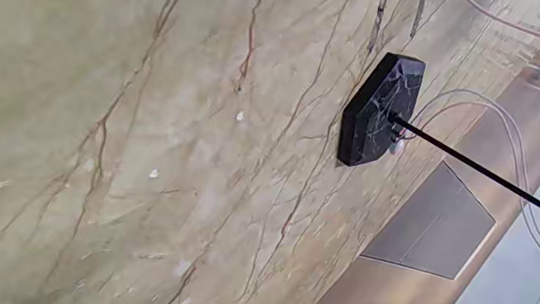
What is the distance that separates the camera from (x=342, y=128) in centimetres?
32.1

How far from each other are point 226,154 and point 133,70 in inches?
3.02

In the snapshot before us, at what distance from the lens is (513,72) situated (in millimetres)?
639

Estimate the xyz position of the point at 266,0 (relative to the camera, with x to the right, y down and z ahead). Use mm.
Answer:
(0, -64, 206)

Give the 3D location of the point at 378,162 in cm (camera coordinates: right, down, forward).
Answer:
(10.3, 0.9, 41.8)

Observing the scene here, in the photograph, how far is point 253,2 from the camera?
0.202 m

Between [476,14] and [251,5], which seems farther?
[476,14]

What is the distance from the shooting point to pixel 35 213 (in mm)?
179

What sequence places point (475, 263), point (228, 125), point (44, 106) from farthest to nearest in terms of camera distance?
point (475, 263) > point (228, 125) > point (44, 106)

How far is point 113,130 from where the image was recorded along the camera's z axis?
185 millimetres

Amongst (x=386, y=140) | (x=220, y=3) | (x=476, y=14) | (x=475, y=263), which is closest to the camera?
(x=220, y=3)

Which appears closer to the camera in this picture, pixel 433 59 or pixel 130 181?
pixel 130 181

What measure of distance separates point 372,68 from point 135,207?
180mm

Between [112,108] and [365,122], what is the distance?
0.185 m

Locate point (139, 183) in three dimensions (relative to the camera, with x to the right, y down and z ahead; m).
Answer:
(-0.054, 0.015, 0.209)

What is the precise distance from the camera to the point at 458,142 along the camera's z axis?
0.612 metres

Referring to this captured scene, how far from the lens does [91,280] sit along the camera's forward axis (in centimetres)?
21.7

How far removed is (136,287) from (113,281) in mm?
18

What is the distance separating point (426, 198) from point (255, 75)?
46.7 centimetres

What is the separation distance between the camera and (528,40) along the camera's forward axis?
23.82 inches

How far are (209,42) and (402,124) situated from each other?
18.8cm

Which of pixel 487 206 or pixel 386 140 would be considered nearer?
pixel 386 140

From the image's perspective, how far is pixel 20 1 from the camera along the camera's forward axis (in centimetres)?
14.2
